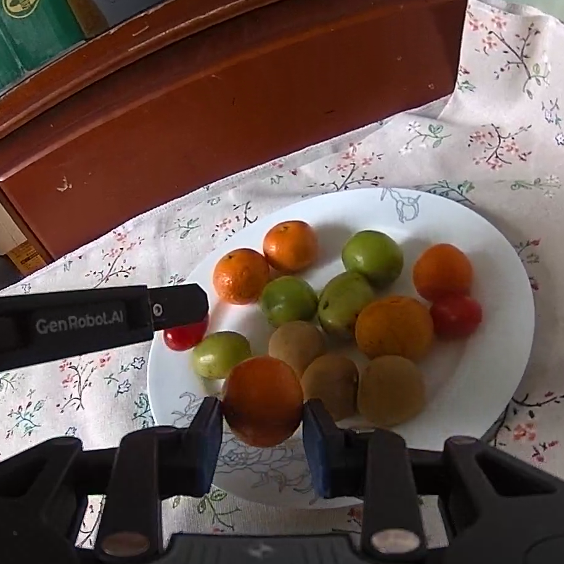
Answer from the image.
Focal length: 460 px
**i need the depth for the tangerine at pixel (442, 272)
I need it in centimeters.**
20 centimeters

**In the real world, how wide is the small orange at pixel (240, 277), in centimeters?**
3 centimeters

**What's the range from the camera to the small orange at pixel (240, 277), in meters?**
0.26 meters

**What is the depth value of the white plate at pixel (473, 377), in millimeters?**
179 millimeters

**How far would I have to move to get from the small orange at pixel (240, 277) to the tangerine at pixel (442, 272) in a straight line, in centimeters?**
11 centimeters

